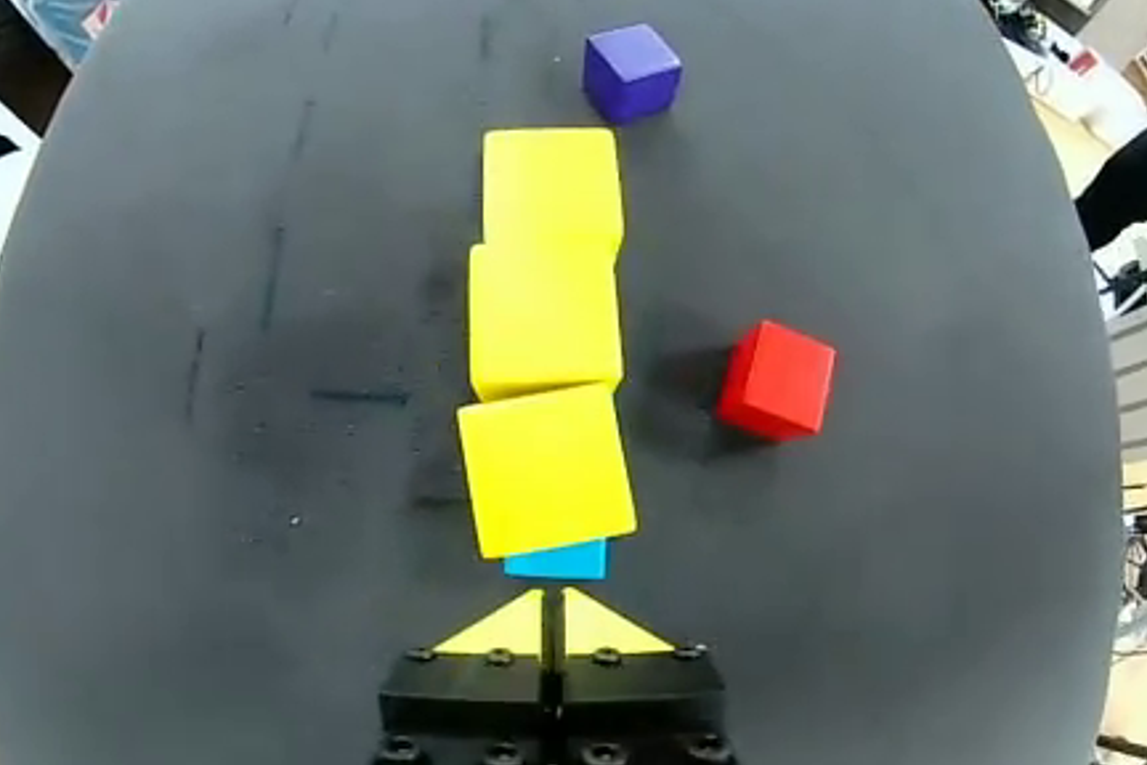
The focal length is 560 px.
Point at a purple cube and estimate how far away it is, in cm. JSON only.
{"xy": [635, 67], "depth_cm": 20.0}
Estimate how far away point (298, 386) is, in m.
0.200
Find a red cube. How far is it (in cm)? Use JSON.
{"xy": [776, 386], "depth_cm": 17.4}
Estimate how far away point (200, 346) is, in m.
0.202
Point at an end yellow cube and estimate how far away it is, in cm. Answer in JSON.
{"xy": [553, 179], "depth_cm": 12.0}
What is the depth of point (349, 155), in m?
0.221
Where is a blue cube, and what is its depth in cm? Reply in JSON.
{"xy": [545, 569], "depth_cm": 16.1}
